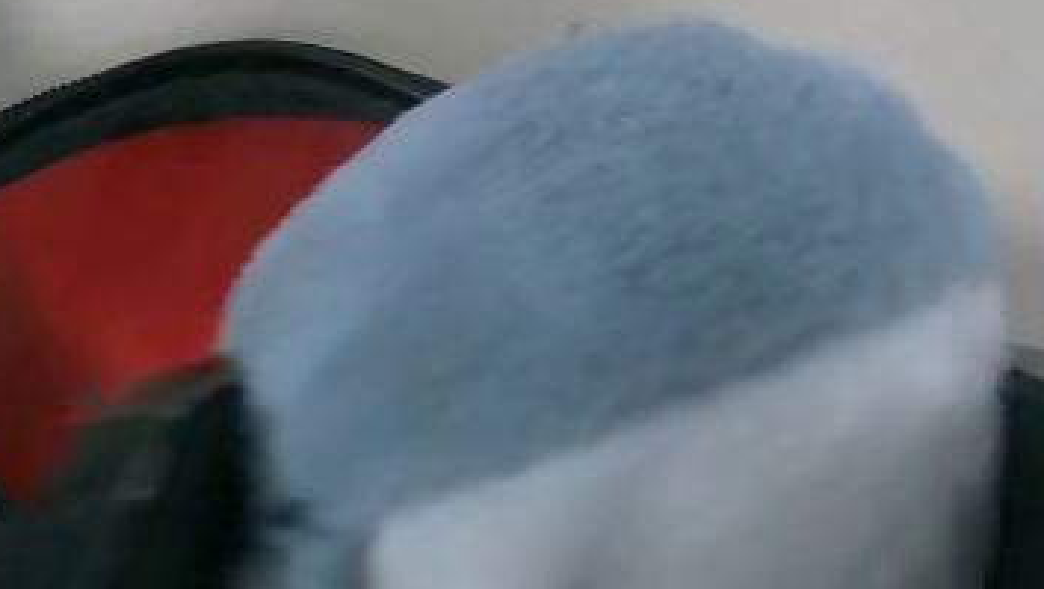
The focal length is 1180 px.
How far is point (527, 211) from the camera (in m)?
0.08
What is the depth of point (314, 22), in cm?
21.1
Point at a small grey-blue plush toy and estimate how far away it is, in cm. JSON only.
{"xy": [619, 365], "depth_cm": 7.7}
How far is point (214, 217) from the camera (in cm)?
17.6
